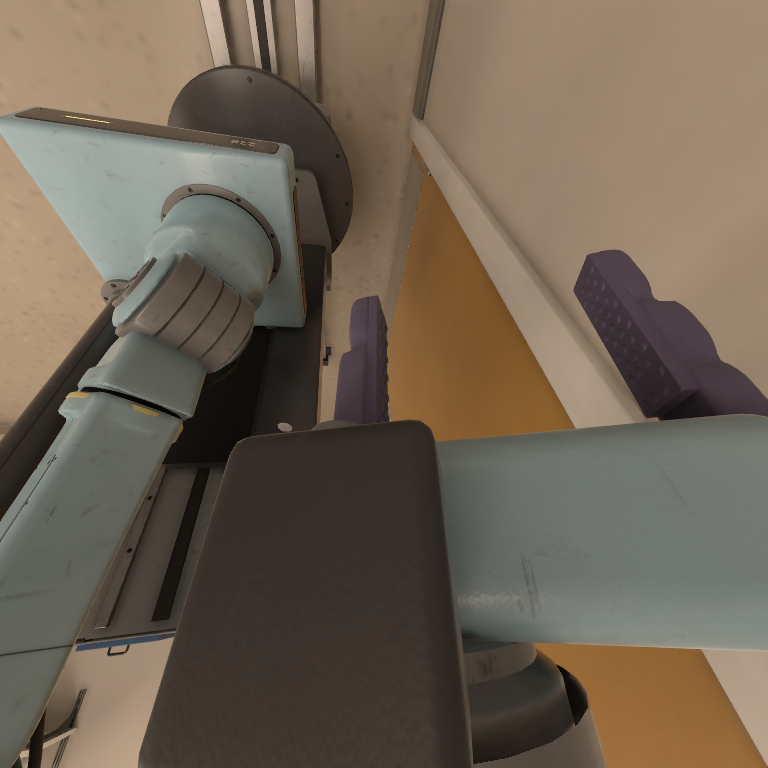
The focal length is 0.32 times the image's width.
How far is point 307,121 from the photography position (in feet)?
2.024

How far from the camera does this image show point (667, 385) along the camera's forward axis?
6.9 centimetres

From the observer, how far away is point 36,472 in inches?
8.98

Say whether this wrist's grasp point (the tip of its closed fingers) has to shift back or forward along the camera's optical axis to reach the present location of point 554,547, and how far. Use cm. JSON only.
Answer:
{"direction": "back", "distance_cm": 7.1}

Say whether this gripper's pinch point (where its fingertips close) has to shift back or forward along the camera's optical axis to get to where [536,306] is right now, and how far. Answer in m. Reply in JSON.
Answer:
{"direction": "forward", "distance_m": 0.184}

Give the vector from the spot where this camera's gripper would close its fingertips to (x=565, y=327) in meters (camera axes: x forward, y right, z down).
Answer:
(0.148, 0.170, -0.022)

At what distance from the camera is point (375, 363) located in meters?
0.090

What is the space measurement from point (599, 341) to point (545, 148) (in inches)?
9.09

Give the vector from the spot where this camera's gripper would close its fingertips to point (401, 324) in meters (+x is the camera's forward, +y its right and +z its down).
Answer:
(0.871, 0.062, -0.179)

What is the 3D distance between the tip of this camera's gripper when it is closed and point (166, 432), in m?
0.270

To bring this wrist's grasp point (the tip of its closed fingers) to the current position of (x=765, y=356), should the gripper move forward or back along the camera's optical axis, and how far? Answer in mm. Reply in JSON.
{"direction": "forward", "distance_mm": 34}

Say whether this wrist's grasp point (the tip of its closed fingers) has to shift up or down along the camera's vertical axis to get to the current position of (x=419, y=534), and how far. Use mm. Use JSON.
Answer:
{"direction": "down", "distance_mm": 47}

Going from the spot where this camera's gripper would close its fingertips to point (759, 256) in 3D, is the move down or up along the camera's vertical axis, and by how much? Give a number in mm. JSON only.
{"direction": "up", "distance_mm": 38}

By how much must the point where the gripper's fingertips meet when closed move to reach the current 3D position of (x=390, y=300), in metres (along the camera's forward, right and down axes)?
(1.068, 0.027, -0.322)

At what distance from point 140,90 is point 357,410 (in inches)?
46.30

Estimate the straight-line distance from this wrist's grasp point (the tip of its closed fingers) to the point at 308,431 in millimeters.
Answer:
83

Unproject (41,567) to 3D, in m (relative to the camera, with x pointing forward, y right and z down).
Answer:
(0.191, -0.233, 0.125)

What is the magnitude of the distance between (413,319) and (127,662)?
256.9cm

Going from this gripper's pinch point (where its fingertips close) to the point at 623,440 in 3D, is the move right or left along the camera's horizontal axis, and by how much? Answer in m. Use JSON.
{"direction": "right", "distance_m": 0.043}

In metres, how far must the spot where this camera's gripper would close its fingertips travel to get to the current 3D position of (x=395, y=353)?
0.971
